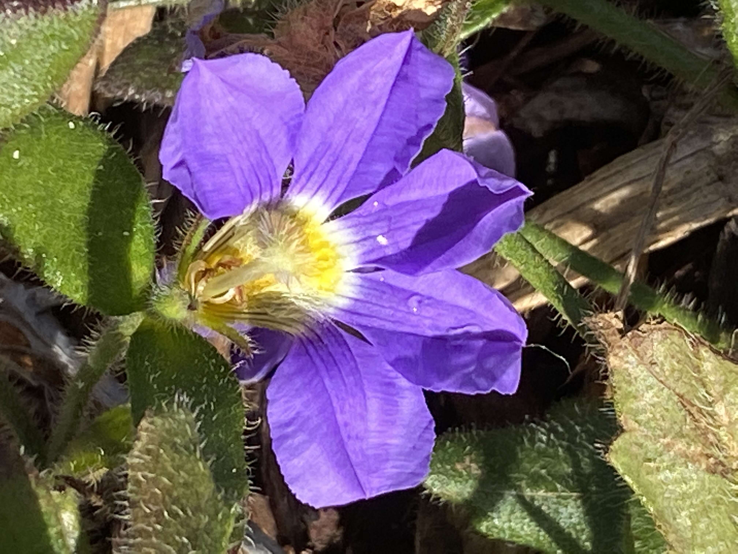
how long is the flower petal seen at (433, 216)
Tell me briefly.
Best guess, 1.1cm.
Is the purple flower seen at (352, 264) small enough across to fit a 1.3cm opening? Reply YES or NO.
NO.
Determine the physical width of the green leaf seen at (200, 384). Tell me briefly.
Close to 0.6cm.
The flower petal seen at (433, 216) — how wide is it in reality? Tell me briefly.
Around 0.6cm, I'd say.
